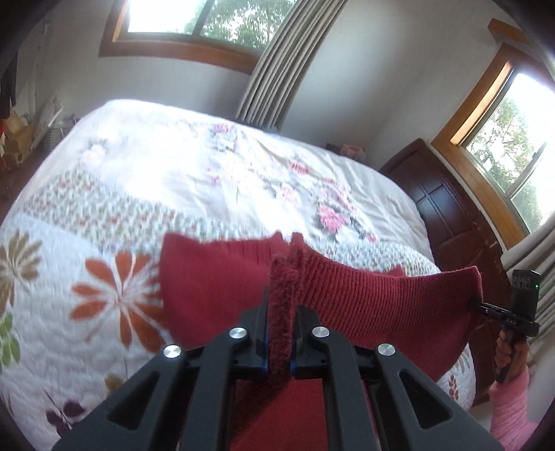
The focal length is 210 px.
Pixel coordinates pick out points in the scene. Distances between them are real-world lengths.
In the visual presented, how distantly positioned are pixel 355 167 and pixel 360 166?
0.05m

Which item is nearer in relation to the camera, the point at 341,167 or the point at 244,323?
the point at 244,323

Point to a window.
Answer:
[513, 139]

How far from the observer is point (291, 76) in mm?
1203

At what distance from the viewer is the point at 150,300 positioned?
20.2 centimetres

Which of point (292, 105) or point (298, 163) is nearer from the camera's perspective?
point (298, 163)

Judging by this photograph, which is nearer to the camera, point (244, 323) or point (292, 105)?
point (244, 323)

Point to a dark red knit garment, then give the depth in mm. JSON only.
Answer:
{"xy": [364, 302], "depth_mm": 143}

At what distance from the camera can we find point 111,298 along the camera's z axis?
17.3cm

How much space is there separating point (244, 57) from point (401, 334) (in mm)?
1764

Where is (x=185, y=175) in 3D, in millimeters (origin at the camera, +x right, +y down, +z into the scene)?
(-318, -209, 664)

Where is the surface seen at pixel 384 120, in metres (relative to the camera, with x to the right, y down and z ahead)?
(1.031, -1.118, 1.650)

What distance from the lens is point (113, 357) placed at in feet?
0.47

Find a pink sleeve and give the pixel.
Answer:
(510,409)

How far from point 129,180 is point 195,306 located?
569 millimetres

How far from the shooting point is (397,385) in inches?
1.80

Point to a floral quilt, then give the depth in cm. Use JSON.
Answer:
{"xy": [104, 226], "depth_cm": 25.5}

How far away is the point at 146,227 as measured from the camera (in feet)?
1.05

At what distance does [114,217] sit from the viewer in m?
0.28

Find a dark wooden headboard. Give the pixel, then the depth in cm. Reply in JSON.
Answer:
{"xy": [441, 208], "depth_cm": 104.0}

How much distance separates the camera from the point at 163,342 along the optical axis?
0.18 metres

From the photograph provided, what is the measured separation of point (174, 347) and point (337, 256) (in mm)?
511
